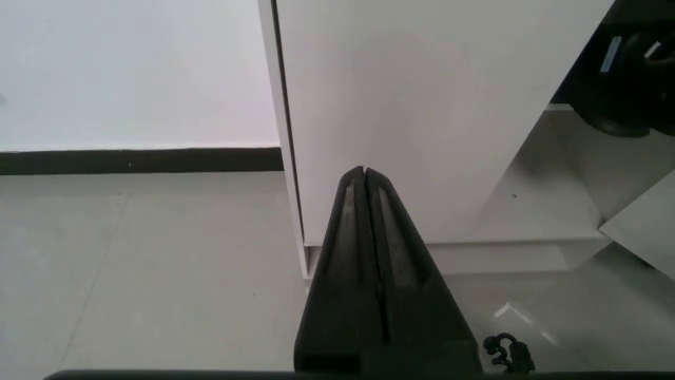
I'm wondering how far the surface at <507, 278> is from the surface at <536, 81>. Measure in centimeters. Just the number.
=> 41.9
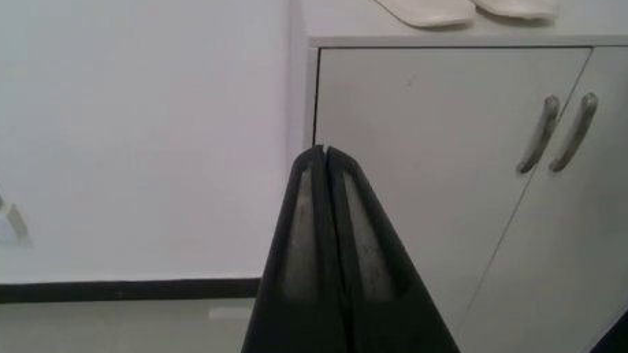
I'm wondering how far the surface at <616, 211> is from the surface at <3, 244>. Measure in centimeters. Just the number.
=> 97.1
